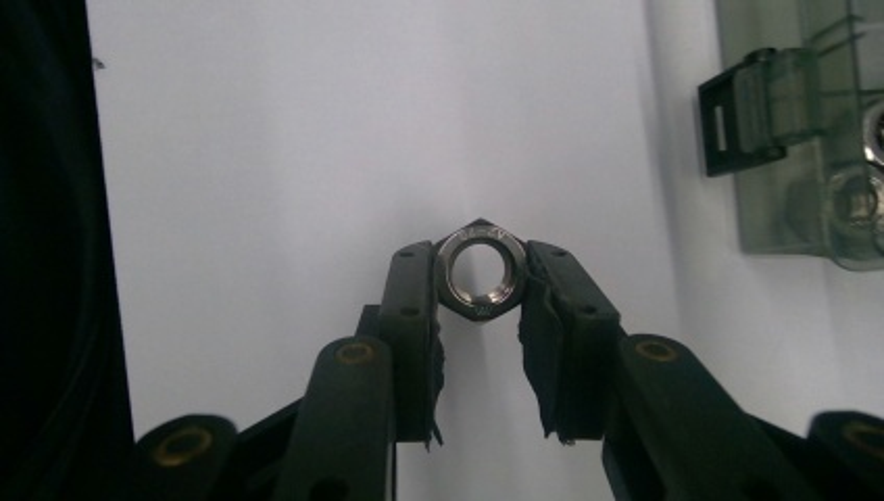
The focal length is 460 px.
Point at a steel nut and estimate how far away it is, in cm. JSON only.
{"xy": [482, 307], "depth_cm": 8.8}
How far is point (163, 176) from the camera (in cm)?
12.6
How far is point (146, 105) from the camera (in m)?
0.126
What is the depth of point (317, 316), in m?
0.128
